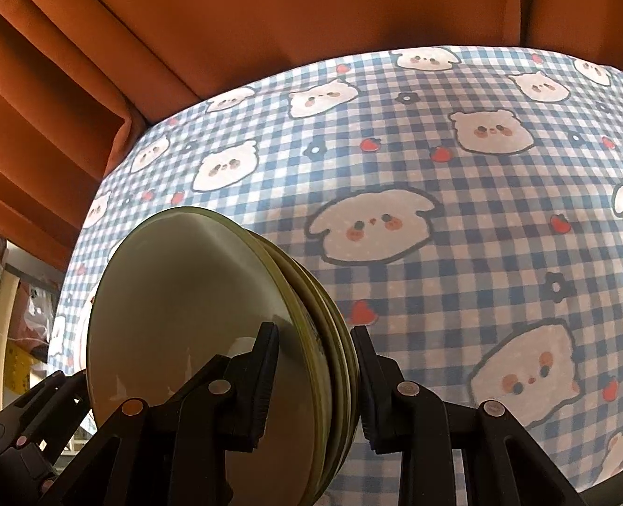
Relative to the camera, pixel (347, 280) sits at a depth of 24.2 cm.
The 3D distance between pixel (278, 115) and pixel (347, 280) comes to 26.9 cm.
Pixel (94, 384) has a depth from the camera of 10.3 cm.
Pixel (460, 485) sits 13.5 cm from the camera.
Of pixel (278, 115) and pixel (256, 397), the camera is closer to pixel (256, 397).
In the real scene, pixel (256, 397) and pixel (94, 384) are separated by 10.0 cm, point to point.
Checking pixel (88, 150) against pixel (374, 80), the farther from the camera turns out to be pixel (88, 150).
